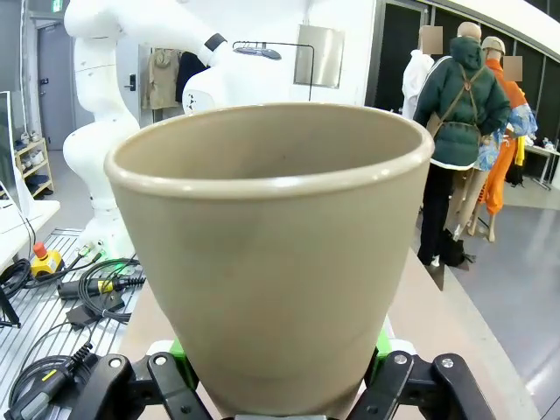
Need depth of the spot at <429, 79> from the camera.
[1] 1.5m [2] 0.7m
1
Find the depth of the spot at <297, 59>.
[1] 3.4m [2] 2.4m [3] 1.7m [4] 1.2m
1
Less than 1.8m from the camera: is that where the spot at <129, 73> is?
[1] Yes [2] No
2
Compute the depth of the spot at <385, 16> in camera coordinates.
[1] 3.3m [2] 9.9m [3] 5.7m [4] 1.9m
1
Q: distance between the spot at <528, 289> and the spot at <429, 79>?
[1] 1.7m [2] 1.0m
1
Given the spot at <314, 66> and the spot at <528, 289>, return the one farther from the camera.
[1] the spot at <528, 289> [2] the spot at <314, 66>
2
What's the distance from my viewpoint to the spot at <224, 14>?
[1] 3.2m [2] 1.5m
1
